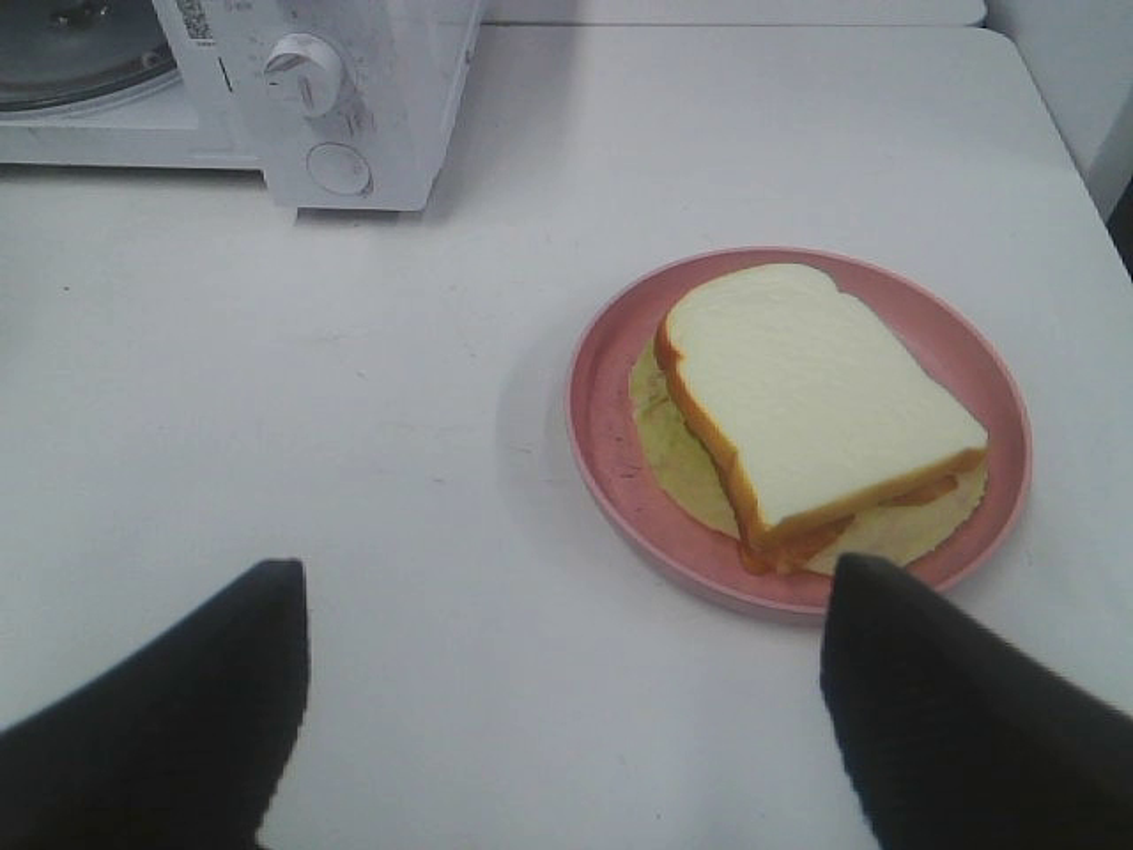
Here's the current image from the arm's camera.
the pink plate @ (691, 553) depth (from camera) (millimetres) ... 382
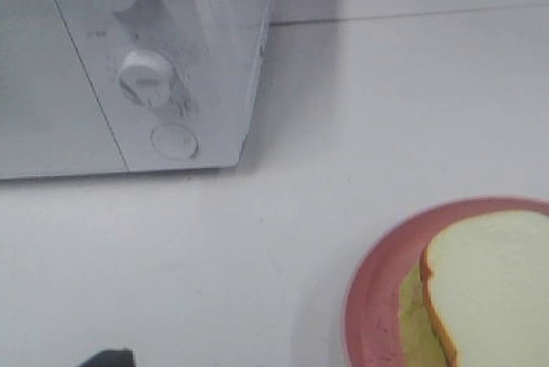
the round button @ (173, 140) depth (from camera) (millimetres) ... 533
